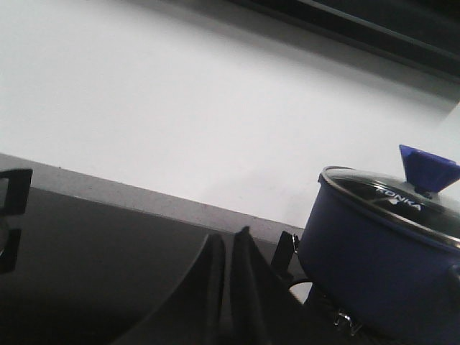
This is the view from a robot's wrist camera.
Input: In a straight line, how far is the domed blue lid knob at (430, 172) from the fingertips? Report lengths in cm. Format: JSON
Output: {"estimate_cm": 24.2}
